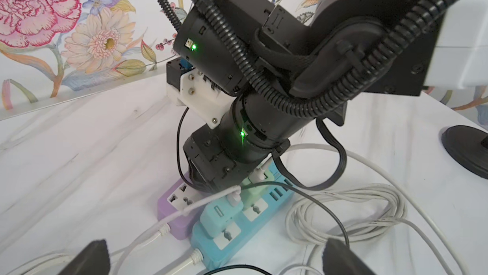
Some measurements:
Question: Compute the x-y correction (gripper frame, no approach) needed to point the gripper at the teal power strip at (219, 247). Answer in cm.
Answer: right 0.2 centimeters, then down 17.8 centimeters

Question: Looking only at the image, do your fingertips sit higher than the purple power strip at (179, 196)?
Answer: no

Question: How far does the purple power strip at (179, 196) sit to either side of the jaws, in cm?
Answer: left 4.7 centimeters

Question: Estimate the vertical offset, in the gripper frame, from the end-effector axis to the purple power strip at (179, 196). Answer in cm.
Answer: down 15.9 centimeters

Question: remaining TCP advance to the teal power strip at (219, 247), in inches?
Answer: 5.3 inches

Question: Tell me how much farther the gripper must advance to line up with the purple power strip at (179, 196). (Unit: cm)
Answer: 18.9 centimeters

